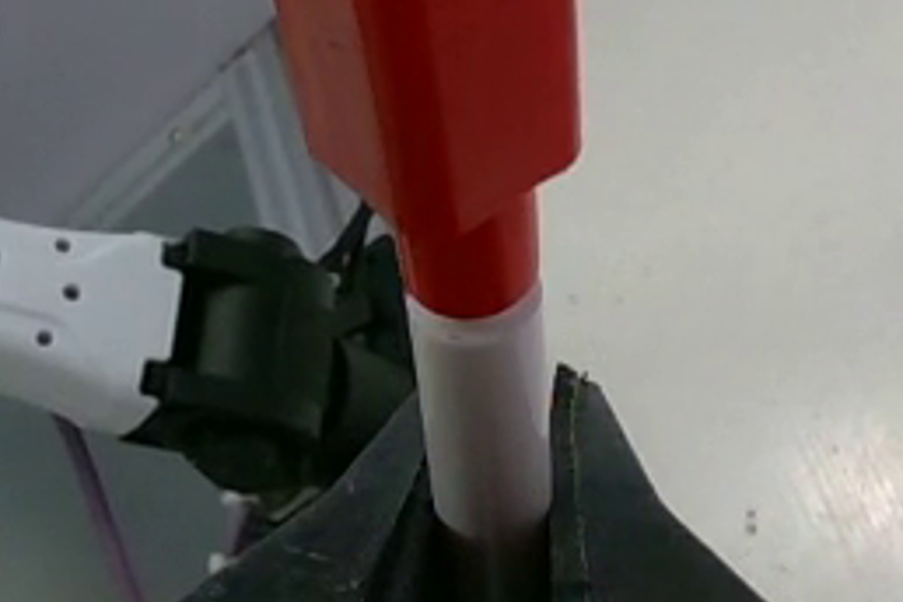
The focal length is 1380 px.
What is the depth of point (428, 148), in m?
0.074
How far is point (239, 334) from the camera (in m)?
0.503
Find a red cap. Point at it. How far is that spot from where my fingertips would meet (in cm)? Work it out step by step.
Where the fingertips would meet: at (510, 408), depth ≈ 14.9 cm
Red cap: at (428, 1), depth ≈ 6.7 cm
Forward = object depth - fingertip depth = 6.7 - 14.9 = -8.2 cm
Right of the fingertips ≈ -0.1 cm
Down from the fingertips ≈ -3.0 cm
Total distance = √(forward² + right² + down²) = √((-8.2)² + (-0.1)² + (-3.0)²) = 8.7 cm
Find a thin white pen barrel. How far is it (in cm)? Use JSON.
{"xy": [481, 369], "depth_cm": 9.4}
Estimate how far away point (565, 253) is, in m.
0.604
